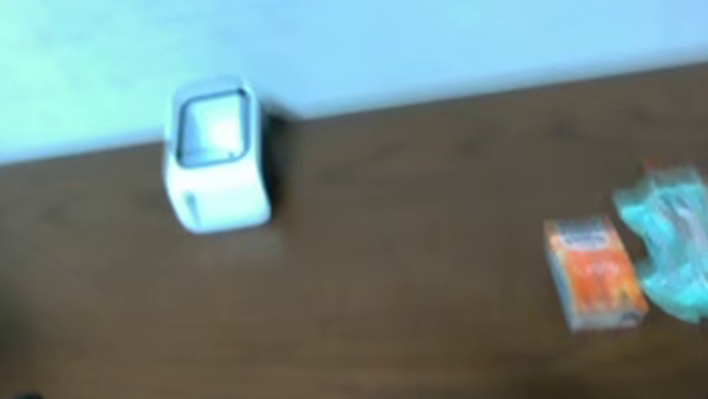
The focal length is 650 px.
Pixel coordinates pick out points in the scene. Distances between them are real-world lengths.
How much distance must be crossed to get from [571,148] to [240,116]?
0.310 metres

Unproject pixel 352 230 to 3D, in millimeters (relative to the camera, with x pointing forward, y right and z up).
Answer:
(581, -1, -27)

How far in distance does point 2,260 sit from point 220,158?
0.859 ft

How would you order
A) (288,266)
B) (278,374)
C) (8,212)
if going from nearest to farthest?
(278,374) → (288,266) → (8,212)

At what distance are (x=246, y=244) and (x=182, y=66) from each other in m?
0.216

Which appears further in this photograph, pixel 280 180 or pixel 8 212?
pixel 8 212

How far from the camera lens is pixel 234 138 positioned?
595 mm

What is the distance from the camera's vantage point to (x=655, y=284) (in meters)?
0.446

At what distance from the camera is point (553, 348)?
45.6 cm

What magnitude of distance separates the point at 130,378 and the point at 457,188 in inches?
12.62

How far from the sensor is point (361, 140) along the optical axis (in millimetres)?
674

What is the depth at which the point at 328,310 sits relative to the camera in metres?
0.523

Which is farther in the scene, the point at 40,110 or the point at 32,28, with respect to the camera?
the point at 40,110

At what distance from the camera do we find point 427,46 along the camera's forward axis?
25.81 inches

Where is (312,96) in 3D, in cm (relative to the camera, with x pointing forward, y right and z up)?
(70.2, -4.5, 11.2)

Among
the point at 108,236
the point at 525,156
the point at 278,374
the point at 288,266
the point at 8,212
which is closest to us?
the point at 278,374

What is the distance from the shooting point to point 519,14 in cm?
62.7

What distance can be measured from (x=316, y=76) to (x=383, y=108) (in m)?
0.083

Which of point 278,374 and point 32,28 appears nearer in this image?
point 278,374

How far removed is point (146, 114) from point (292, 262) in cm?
28.2

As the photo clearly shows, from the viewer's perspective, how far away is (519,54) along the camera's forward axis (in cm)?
65.7

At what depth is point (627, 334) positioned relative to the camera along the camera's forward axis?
0.452 metres

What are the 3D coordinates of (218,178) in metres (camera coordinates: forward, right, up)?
(0.574, -0.119, 0.019)
